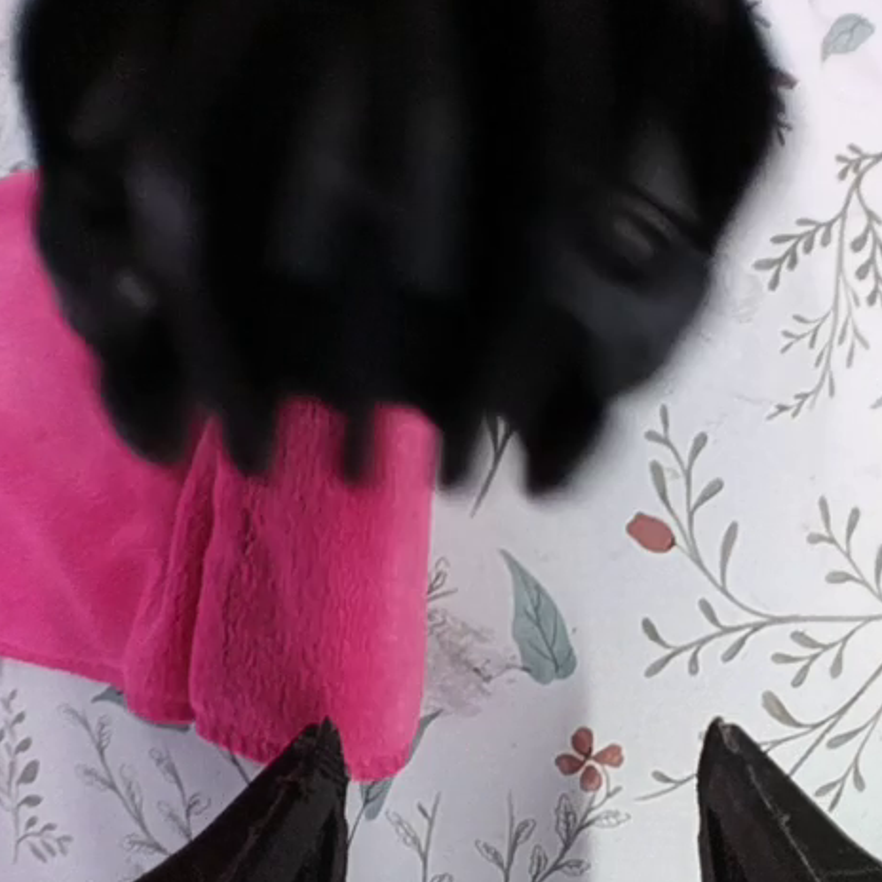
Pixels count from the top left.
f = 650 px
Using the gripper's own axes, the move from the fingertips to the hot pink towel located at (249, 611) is 2.0 in to the left, 0.4 in up and 0.8 in forward.
